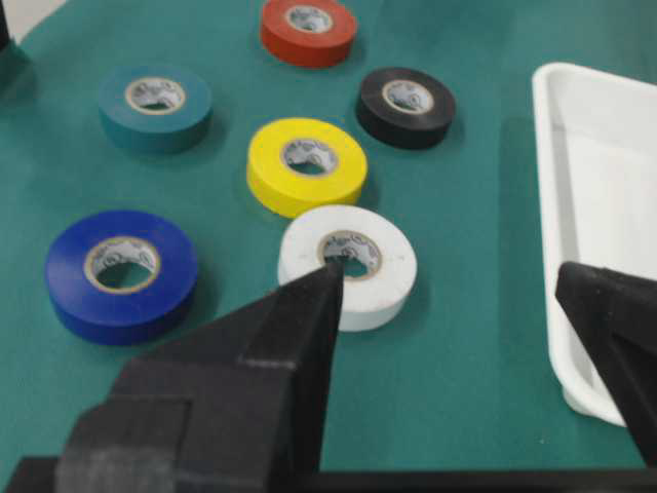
Input: Depth estimate for the surface at (75, 22), please.
1) 0.06 m 2) 0.24 m 3) 0.11 m 4) 0.50 m
Output: 4)
Input: What distance separates the surface at (208, 274) from the camera?
1) 0.58 m 2) 0.37 m
Output: 2)
Input: The surface at (273, 411) is it farther from camera than the surface at (113, 272)?
1) Yes 2) No
Output: 2)
Input: How far from the camera would you say the surface at (97, 84) is?
1) 0.29 m 2) 0.12 m 3) 0.46 m 4) 0.18 m
Output: 3)
Input: I'd like to know the distance between the surface at (273, 411) and the surface at (631, 327).
1) 0.03 m 2) 0.09 m 3) 0.06 m 4) 0.14 m
Output: 2)
Input: Would you say the surface at (490, 434) or the surface at (631, 327) is farther from the camera?
1) the surface at (490, 434) 2) the surface at (631, 327)
Output: 1)
Input: I want to know how far the surface at (208, 274) is from the surface at (75, 22).
1) 0.25 m 2) 0.53 m
Output: 1)
Input: I need the actual distance from the surface at (490, 434) to the surface at (97, 84), not the on-screen one.
1) 0.54 m 2) 1.38 m 3) 0.34 m 4) 0.86 m
Output: 3)
